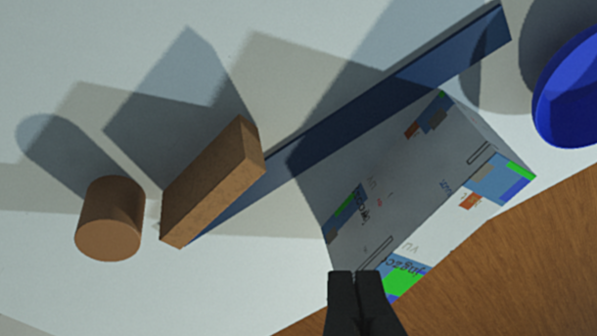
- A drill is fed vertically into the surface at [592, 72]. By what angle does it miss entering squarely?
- 0 deg
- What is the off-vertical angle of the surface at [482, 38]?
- 90 deg
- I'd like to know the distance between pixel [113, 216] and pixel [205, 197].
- 6.2 centimetres
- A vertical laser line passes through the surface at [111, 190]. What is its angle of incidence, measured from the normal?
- 90 deg
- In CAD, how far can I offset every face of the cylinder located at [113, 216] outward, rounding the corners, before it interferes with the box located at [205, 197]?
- 1.2 centimetres
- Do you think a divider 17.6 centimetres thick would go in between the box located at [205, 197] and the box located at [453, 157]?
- No
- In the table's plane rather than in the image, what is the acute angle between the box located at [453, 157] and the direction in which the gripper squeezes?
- 56 deg
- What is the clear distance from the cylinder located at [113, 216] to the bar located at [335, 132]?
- 2.3 centimetres
